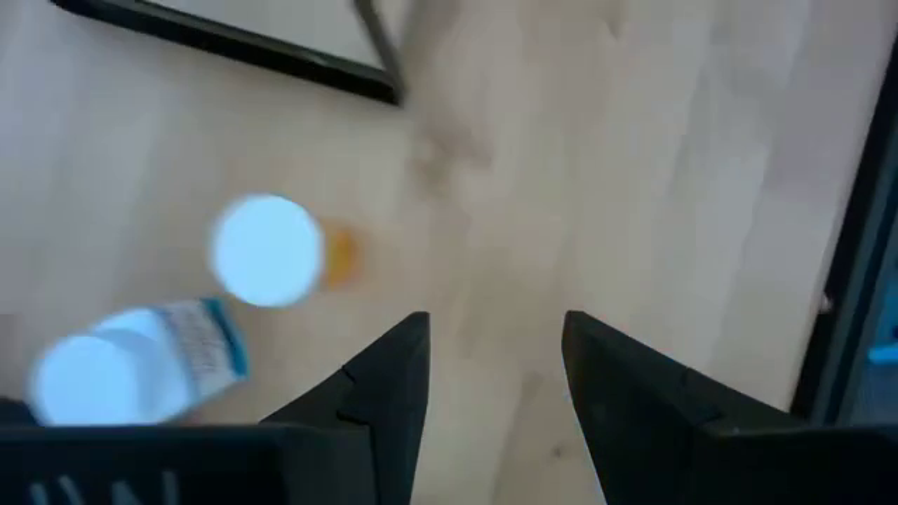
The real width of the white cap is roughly 0.047 m.
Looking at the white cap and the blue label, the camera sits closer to the white cap.
